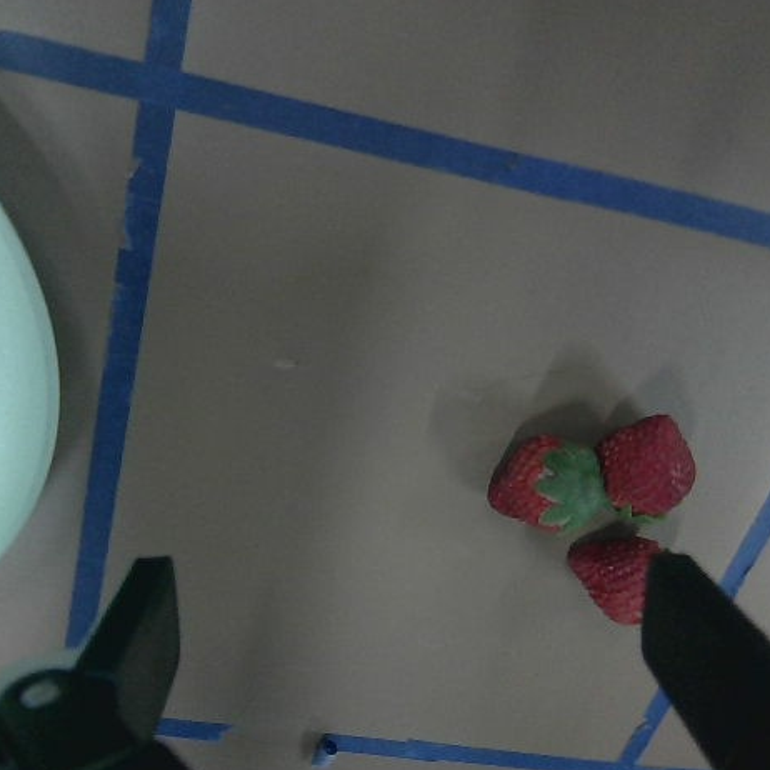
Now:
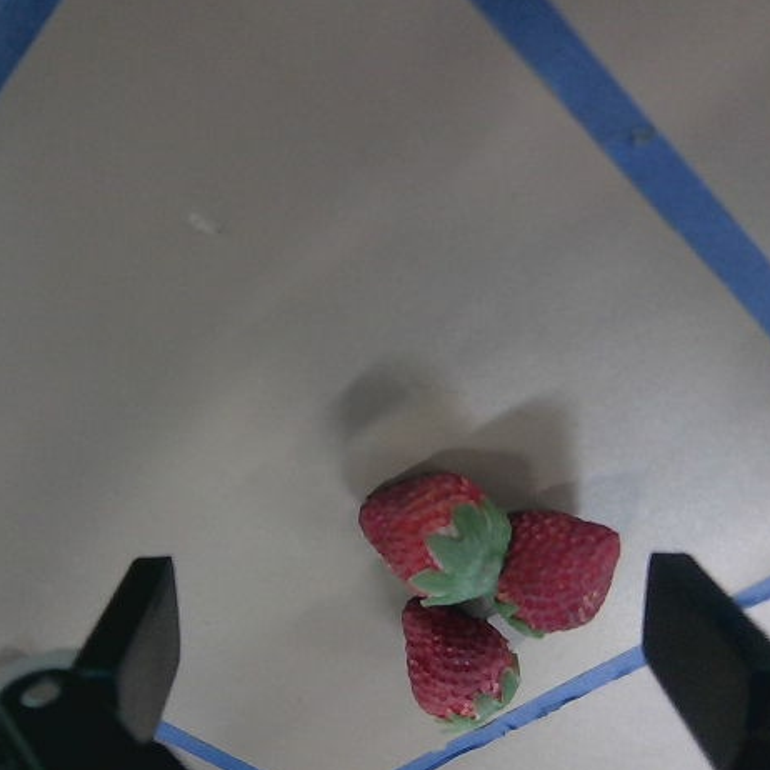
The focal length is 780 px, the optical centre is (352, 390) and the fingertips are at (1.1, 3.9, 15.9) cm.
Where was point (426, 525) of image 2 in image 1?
[529, 478]
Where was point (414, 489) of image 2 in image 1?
[511, 460]
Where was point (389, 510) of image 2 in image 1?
[502, 484]
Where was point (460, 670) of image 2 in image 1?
[626, 577]
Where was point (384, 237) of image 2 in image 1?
[400, 310]
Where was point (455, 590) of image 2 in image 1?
[575, 512]
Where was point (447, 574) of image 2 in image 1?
[561, 503]
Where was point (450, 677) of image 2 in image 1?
[622, 586]
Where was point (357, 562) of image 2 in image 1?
[512, 538]
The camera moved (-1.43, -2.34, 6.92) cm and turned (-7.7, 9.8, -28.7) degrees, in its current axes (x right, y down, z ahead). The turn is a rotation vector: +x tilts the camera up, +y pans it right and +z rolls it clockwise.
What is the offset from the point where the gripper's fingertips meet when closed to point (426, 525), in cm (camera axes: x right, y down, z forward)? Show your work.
Match in image 1: (529, 478)
Lens distortion: small
Without the rotation = (529, 478) rotated by (7.7, -9.8, 28.7) degrees = (360, 416)
Parallax in y = 416 - 525 = -109 px
Pixels from centre = 416 - 390 = 26 px
Depth = (focal length * move down - pixels from centre * move ahead) / parallax = (780 * (-2.34) - 26 * 6.92) / (-109) = (-1825.2 - 179.92) / (-109) = -2005.12 / (-109) = 18.4 cm
Right of the camera = (x - centre x) * depth / focal length = (426 - 352) * 18.4 / 780 = 1.7 cm
Down from the camera = (y - centre y) * depth / focal length = (525 - 390) * 18.4 / 780 = 3.2 cm
Offset = (right, down, depth) - fingertips = (1.7, 3.2, 18.4) - (1.1, 3.9, 15.9) = (0.6, -0.7, 2.5) cm
If I closed now, would that point be between the fingertips? no
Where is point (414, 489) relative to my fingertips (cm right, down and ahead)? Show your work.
Match in image 1: (511, 460)
Lens distortion: small
Without the rotation = (511, 460) rotated by (7.7, -9.8, 28.7) degrees = (354, 392)
Parallax in y = 392 - 489 = -97 px
Pixels from centre = 392 - 390 = 2 px
Depth = (focal length * move down - pixels from centre * move ahead) / parallax = (780 * (-2.34) - 2 * 6.92) / (-97) = (-1825.2 - 13.84) / (-97) = -1839.04 / (-97) = 19.0 cm
Right of the camera = (x - centre x) * depth / focal length = (414 - 352) * 19.0 / 780 = 1.5 cm
Down from the camera = (y - centre y) * depth / focal length = (489 - 390) * 19.0 / 780 = 2.4 cm
Offset = (right, down, depth) - fingertips = (1.5, 2.4, 19.0) - (1.1, 3.9, 15.9) = (0.4, -1.5, 3.1) cm
If I closed now, would that point be between the fingertips? no
